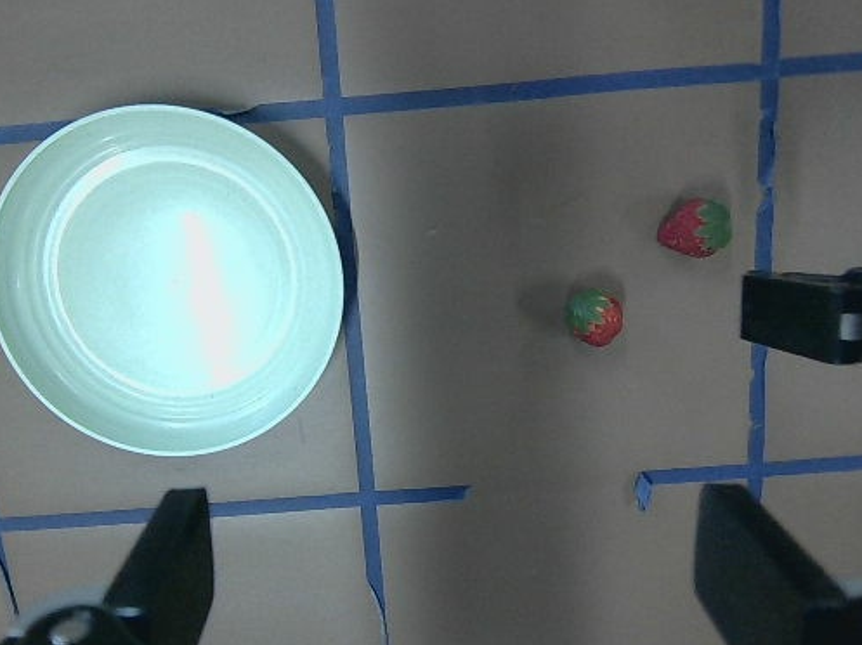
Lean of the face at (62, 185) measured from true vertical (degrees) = 68 deg
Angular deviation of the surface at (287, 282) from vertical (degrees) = 76 deg
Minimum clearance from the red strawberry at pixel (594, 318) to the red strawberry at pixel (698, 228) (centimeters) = 4.0 cm
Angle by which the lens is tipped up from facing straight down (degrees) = 14 deg
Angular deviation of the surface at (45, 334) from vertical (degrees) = 64 deg
